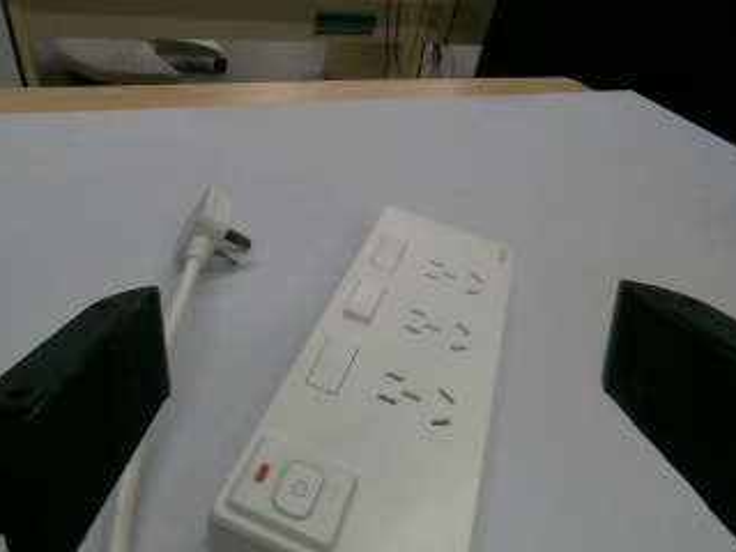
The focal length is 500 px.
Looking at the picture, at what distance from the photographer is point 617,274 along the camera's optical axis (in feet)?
1.179

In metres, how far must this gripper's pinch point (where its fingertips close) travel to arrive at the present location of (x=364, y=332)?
0.121

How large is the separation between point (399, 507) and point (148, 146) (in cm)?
30.7

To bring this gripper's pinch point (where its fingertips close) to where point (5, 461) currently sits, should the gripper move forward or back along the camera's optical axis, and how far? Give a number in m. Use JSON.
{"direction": "back", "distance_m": 0.056}

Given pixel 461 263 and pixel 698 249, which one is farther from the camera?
pixel 698 249

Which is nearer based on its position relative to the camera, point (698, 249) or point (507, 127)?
point (698, 249)

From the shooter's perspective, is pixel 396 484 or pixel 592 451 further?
pixel 592 451

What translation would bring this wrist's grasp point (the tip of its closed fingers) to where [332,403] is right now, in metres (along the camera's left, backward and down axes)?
(0.016, -0.086, 0.044)

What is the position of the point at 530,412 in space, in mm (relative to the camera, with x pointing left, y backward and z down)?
(-79, -250, 67)

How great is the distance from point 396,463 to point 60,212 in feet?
0.796

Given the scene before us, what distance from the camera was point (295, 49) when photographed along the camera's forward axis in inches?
90.69

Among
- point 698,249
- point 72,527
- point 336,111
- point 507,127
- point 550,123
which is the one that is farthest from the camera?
point 550,123

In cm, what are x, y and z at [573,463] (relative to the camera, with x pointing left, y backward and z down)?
(-9.3, -23.3, 8.6)

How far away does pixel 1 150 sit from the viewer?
31.8 cm

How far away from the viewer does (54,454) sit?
0.203 ft

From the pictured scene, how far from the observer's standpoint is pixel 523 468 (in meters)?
0.225

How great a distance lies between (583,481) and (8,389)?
231 millimetres

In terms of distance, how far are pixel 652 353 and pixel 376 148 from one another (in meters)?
0.365

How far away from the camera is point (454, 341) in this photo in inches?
9.47

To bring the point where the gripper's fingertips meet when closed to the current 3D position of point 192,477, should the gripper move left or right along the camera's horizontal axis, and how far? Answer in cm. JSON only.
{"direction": "left", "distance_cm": 7.0}

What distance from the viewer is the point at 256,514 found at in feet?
0.521

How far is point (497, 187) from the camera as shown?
16.51 inches

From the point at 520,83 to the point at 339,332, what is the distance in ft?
1.932

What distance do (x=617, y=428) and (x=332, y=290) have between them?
0.162 meters

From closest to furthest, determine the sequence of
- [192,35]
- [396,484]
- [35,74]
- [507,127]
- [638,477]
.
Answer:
1. [396,484]
2. [638,477]
3. [507,127]
4. [35,74]
5. [192,35]

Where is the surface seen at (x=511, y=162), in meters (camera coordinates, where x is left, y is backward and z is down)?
(-0.130, -0.463, -0.103)

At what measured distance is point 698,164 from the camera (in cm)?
55.3
